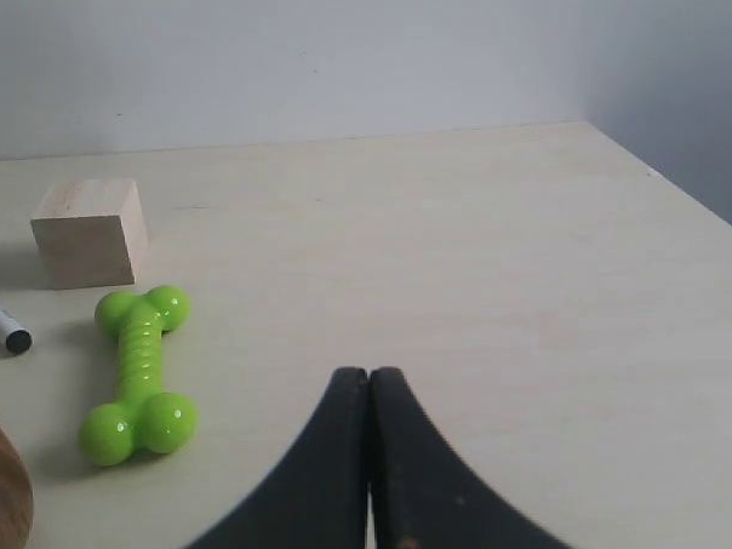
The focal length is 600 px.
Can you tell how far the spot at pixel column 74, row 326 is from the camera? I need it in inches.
16.1 in.

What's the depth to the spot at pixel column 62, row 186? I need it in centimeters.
44.8 cm.

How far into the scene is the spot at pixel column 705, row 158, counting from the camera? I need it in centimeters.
81.0 cm.

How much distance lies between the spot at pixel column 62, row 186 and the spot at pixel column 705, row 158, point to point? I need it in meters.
0.781 m.

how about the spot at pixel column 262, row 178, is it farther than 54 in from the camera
Nope.

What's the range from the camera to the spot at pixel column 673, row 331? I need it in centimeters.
41.2 cm.

